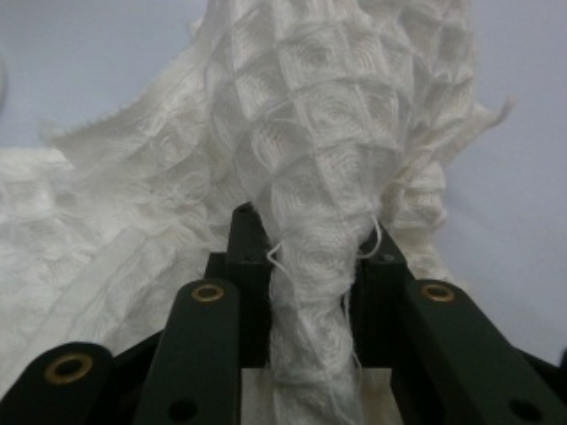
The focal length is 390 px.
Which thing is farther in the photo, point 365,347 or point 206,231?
point 206,231

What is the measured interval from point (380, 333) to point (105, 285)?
0.09 metres

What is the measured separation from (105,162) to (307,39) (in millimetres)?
99

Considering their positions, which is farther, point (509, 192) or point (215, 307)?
point (509, 192)

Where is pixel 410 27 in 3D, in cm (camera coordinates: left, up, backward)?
(-2.6, 3.8, -8.0)

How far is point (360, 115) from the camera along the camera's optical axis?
0.08 m

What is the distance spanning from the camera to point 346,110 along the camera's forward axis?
0.08m

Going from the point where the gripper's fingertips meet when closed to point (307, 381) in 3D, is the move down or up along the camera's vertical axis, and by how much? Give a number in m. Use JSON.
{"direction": "down", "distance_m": 0.027}

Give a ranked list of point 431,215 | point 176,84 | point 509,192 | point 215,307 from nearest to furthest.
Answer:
point 215,307 → point 431,215 → point 176,84 → point 509,192

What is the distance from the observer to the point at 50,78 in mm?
180

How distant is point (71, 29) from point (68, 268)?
0.13m

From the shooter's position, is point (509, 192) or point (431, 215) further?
point (509, 192)

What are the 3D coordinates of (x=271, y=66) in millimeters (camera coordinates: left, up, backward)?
(2, 30, -78)

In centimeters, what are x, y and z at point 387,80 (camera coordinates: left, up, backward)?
(-2.0, 2.6, -7.6)

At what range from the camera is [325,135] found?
0.248 feet

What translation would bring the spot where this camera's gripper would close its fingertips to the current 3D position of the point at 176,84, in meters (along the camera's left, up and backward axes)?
(0.041, 0.050, -0.017)

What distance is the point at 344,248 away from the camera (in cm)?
7.7

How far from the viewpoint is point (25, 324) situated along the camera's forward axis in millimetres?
119

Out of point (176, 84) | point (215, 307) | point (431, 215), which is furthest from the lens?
point (176, 84)

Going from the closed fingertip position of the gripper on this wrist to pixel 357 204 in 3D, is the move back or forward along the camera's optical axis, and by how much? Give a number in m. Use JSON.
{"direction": "back", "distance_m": 0.035}

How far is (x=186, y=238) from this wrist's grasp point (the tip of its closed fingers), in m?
0.04

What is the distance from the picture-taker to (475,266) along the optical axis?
0.15 m

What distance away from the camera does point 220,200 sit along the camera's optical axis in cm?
12.9

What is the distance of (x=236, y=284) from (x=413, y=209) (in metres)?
0.06

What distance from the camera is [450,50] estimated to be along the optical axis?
0.284 feet

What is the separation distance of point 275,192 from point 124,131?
8.2 cm

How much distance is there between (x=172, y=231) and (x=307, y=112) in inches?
3.19
